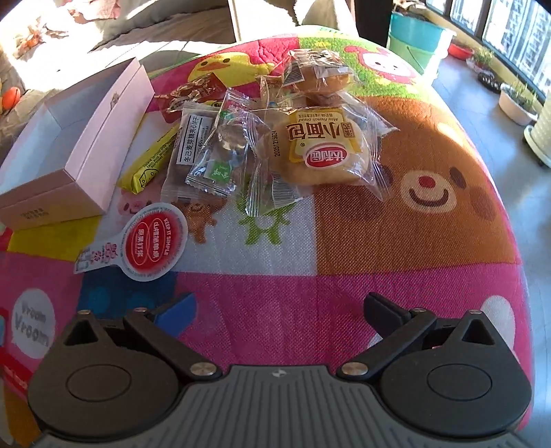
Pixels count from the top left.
[request] Compared with the surface at (x=110, y=79), is the surface at (x=417, y=236) closer to the camera? Answer yes or no.
[reply] yes
[request] Find the distance between the surface at (x=427, y=209) and the camera.
[reply] about 17.5 cm
[request] From the viewpoint of this shot, is the surface at (x=378, y=99) under 10 cm away? Answer yes or no.
[reply] no
[request] Tell me: the surface at (x=364, y=265) or the surface at (x=404, y=171), which is nearer the camera?
[reply] the surface at (x=364, y=265)
[request] distance camera the surface at (x=488, y=281)
[reply] about 14.5 cm
